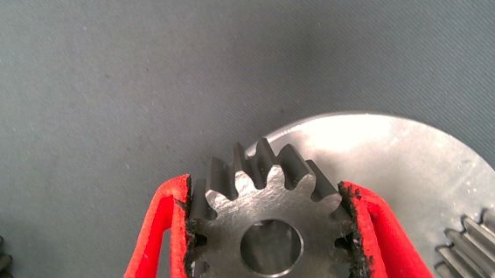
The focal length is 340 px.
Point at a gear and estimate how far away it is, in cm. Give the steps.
Position in the image: (268, 216)
Edges: (192, 226), (351, 226)
Size in pixels = 351 - 192 = 159 px
True size ~ 3.7 cm
Distance = focal length * true size / size in pixels = 340 * 3.7 / 159 = 7.9 cm
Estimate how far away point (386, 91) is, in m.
0.14
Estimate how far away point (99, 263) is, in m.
0.15
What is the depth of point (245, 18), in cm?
13.5
